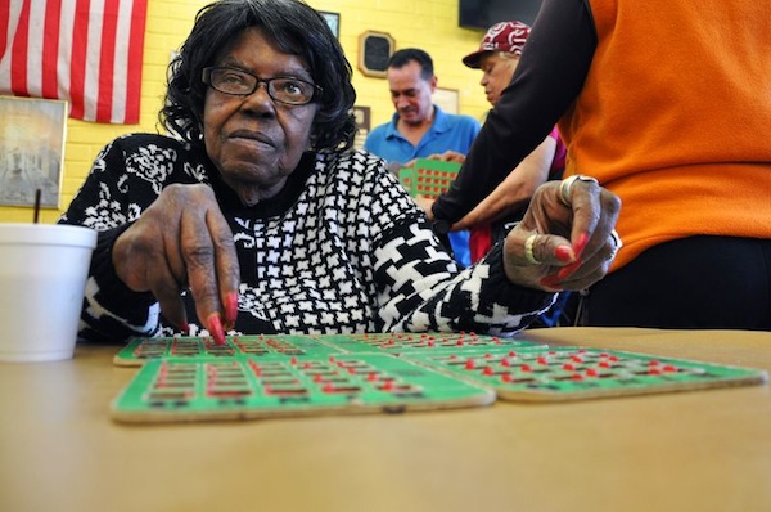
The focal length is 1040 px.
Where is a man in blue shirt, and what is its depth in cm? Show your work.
Pixel: (420, 125)
Opposite edges: (400, 50), (464, 264)
Apparent span = sqrt((464 - 400)^2 + (264 - 50)^2) = 223 px
Real span ≈ 91.2 cm
Depth = focal length * real span / apparent span = 1040 * 91.2 / 223 = 425.3 cm
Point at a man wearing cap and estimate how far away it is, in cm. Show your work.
Pixel: (530, 167)
Opposite edges: (483, 255), (509, 23)
Apparent span = sqrt((509 - 483)^2 + (255 - 23)^2) = 233 px
Real span ≈ 64.1 cm
Depth = focal length * real span / apparent span = 1040 * 64.1 / 233 = 286.1 cm
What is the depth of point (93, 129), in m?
4.68
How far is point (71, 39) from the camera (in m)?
4.59
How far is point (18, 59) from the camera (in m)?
4.54
